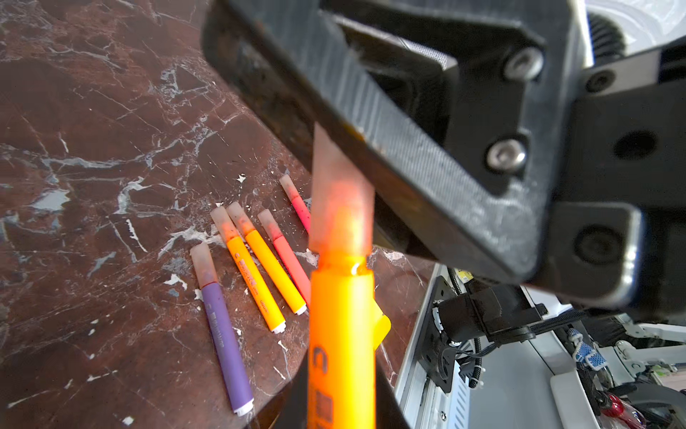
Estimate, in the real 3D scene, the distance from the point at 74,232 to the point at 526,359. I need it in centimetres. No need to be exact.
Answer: Approximately 82 cm.
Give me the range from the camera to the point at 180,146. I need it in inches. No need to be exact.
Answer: Approximately 11 in.
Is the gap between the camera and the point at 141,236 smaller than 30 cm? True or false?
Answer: True.
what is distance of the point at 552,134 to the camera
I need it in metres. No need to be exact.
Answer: Approximately 0.06 m.
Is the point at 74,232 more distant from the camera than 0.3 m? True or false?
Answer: False.
